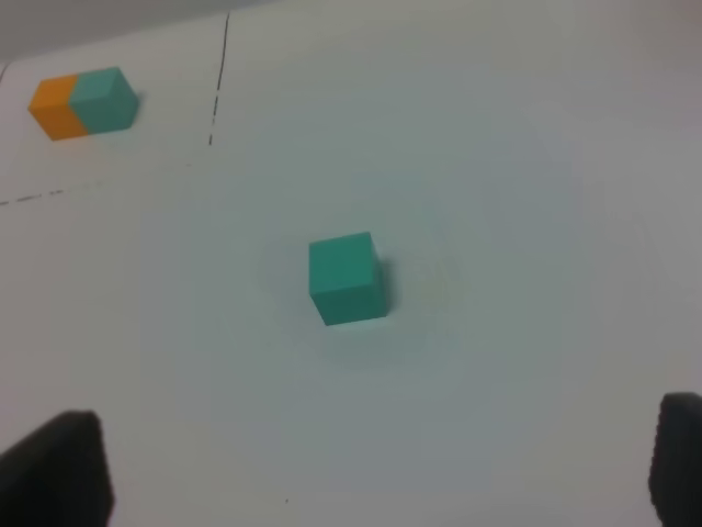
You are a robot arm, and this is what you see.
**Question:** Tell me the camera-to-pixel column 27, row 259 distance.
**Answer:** approx. 49.4 centimetres

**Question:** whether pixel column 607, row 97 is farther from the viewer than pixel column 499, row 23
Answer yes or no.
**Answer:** no

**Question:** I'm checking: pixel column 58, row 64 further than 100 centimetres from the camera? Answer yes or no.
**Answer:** no

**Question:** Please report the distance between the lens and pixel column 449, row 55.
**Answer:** approx. 54.2 centimetres

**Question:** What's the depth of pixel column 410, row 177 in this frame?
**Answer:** approx. 46.7 centimetres

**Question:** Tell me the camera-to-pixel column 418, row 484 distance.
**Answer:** approx. 33.4 centimetres

